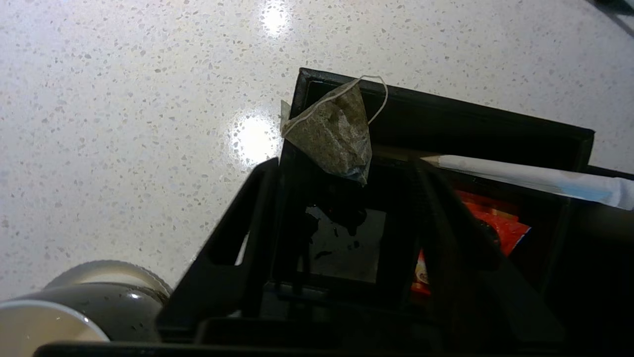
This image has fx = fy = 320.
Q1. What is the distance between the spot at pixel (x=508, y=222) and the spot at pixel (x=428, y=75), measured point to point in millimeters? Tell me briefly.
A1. ~135 millimeters

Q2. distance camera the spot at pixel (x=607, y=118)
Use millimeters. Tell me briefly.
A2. Close to 266 millimeters.

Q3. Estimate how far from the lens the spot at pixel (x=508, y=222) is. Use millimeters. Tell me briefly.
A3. Close to 190 millimeters.

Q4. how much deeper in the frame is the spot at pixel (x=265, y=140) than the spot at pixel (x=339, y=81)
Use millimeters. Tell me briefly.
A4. By about 86 millimeters.

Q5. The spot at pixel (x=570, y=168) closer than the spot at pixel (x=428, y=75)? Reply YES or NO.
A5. YES.

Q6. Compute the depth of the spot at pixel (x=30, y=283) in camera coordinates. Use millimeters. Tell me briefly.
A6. I'd say 220 millimeters.

